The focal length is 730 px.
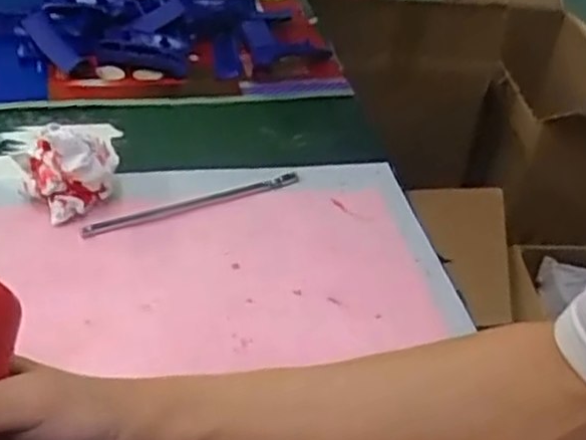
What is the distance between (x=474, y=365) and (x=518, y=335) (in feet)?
0.101

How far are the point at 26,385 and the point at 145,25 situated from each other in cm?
52.8

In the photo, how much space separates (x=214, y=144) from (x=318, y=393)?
0.316 metres

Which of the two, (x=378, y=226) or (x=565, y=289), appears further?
(x=565, y=289)

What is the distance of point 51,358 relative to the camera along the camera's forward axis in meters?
0.430

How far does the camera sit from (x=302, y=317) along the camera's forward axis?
0.478 metres

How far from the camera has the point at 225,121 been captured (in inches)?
26.39

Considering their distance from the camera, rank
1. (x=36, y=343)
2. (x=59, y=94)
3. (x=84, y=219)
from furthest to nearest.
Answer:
(x=59, y=94)
(x=84, y=219)
(x=36, y=343)

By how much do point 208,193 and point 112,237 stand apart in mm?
87

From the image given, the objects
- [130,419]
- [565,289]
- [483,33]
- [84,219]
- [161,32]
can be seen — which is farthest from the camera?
[483,33]

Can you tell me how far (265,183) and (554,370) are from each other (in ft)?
0.941

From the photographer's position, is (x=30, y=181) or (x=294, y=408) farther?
(x=30, y=181)

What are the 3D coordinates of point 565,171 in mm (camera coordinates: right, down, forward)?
(471, -84, 1278)

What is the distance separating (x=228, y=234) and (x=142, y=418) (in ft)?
0.711

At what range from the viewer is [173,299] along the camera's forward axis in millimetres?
479

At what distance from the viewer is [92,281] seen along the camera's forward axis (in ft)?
1.585

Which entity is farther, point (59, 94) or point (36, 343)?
point (59, 94)

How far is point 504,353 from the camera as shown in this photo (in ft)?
1.254

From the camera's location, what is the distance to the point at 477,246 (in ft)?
4.318

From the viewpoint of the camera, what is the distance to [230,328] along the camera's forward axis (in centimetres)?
45.9

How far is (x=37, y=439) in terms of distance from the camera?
0.302 metres

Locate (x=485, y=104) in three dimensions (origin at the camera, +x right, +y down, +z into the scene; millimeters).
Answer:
(376, -225, 1451)

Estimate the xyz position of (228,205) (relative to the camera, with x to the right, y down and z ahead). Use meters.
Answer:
(-0.050, -0.011, 0.564)
